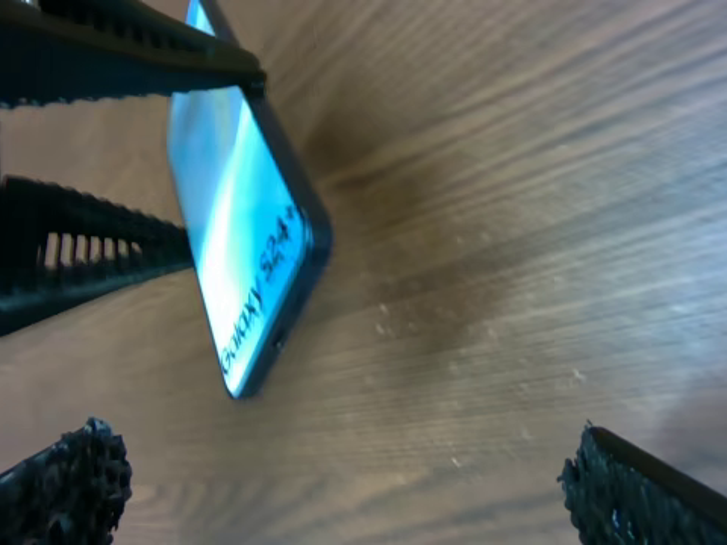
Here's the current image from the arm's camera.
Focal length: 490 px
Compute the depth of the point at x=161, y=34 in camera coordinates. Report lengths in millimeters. 144 millimeters
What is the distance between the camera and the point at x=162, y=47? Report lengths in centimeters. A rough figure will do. 14 centimeters
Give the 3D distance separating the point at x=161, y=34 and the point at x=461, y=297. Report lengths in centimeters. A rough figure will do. 16 centimeters
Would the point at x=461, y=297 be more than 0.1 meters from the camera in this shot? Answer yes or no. yes
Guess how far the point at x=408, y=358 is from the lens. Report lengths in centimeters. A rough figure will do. 24 centimeters
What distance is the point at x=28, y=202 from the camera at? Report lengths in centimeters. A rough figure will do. 18 centimeters
